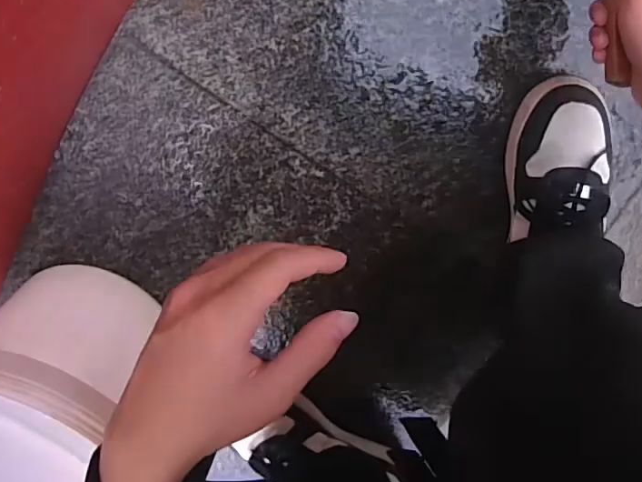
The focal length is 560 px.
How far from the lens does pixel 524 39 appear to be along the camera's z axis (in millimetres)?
446

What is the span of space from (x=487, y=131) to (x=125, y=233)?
351mm

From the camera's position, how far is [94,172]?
1.578 ft

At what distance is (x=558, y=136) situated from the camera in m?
0.424

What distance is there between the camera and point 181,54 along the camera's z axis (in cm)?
44.4

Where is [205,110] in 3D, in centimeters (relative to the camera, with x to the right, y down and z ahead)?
(-10.1, -10.9, 46.3)

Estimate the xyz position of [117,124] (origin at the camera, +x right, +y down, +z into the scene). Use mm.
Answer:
(-184, -97, 466)

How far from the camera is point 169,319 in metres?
0.253

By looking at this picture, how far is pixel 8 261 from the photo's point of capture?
0.518 m

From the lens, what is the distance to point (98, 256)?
0.517 meters

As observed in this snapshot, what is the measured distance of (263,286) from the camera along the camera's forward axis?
0.825 feet

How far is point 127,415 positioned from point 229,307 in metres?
0.078

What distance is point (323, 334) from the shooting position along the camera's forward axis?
0.264 meters

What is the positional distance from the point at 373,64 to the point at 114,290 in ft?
1.019

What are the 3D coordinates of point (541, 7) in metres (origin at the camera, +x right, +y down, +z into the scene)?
(0.193, -0.205, 0.434)
